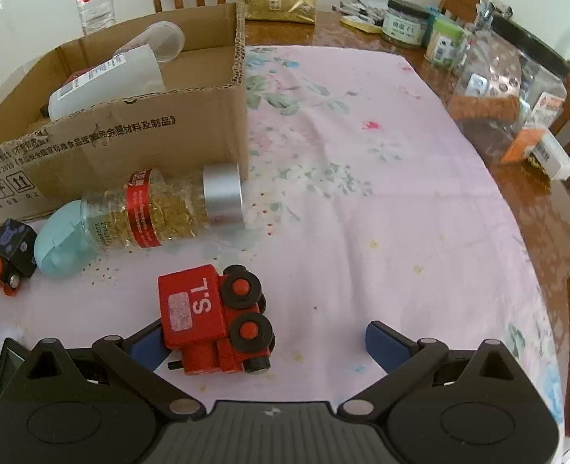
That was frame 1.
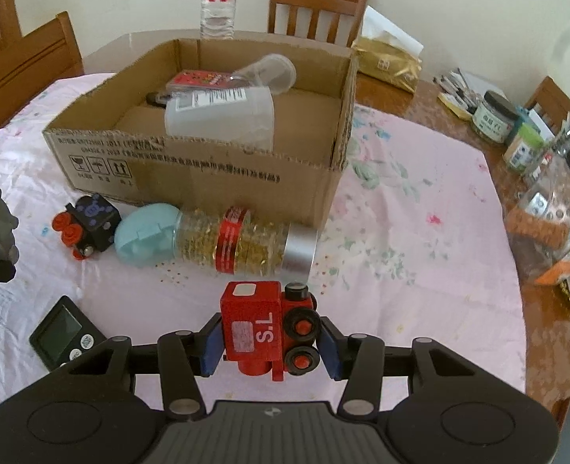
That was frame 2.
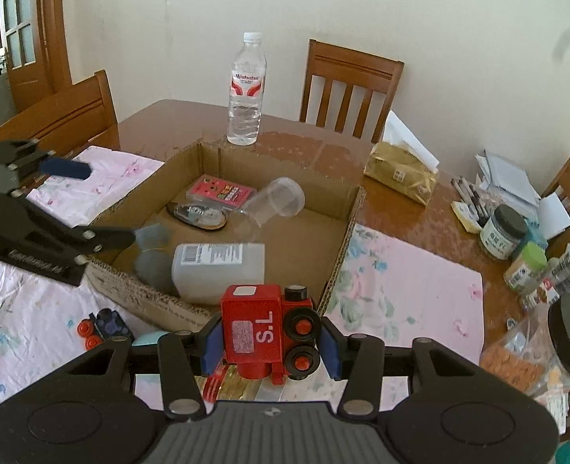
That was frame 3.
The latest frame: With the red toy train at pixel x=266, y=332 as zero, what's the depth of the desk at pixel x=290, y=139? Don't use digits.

four hundred seventy-one millimetres

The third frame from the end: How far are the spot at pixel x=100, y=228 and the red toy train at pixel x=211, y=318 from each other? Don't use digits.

ninety-one millimetres

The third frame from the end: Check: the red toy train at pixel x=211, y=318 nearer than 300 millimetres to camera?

yes

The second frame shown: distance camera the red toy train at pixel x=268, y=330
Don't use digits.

one hundred twenty millimetres

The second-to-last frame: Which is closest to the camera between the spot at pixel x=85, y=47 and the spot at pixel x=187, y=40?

the spot at pixel x=187, y=40

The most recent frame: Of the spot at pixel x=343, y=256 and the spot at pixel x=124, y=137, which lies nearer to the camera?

the spot at pixel x=343, y=256

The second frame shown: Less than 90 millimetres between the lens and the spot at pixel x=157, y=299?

no

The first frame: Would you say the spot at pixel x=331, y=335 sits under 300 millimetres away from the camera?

yes

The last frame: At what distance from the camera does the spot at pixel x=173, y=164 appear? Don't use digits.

three hundred seventy-three millimetres

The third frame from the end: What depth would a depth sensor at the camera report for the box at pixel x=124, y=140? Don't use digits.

one hundred forty-two millimetres

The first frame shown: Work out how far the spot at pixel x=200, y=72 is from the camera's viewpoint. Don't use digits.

two hundred seventy millimetres

